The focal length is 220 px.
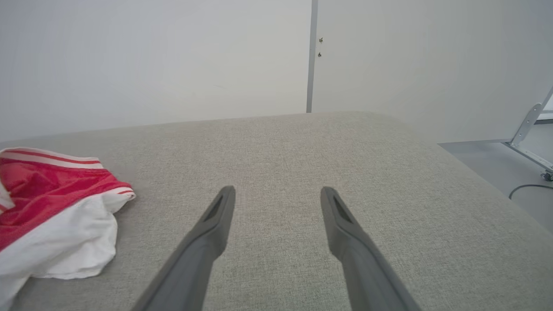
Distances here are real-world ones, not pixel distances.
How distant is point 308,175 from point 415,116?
73.2 centimetres

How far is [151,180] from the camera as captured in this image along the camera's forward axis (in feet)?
0.86

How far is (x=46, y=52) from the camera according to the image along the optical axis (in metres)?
0.51

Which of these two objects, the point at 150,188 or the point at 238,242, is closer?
the point at 238,242

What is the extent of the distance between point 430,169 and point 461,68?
67.7 centimetres

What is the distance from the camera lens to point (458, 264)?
17.7cm

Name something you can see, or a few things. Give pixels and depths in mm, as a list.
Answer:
- garment [50, 203]: 177 mm

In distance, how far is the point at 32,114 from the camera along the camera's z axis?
1.877 feet

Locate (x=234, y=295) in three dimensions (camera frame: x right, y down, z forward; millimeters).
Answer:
(-32, 106, 157)

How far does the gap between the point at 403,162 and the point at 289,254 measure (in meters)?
0.22

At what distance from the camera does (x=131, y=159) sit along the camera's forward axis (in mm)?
302

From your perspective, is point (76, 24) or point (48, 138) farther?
point (76, 24)

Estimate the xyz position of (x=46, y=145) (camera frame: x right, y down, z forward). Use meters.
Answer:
(-0.393, -0.017, 0.356)

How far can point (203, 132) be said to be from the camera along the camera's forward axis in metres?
0.38

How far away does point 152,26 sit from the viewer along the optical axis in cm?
52.2

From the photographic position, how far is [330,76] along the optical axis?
27.71 inches

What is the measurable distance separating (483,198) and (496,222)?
0.04 metres

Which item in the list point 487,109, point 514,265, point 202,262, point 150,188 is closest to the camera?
point 202,262
